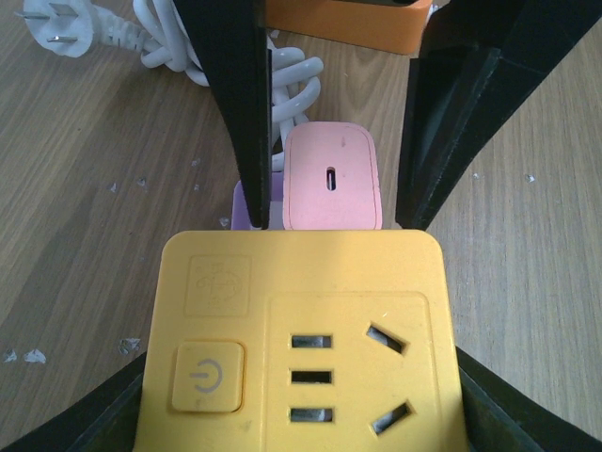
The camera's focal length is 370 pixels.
Depth to pixel x=504, y=241, please.

17.6 centimetres

Not the pixel distance, the real one: how far is pixel x=202, y=62 from pixel x=269, y=409?

7.4 centimetres

Who's farther from the camera here, pixel x=436, y=390 or pixel x=340, y=198?

pixel x=340, y=198

Please identify which of pixel x=269, y=409 and pixel x=27, y=123 is nearest the camera.

pixel x=269, y=409

What's the distance to pixel x=257, y=347 from the camera position?

6.9 centimetres

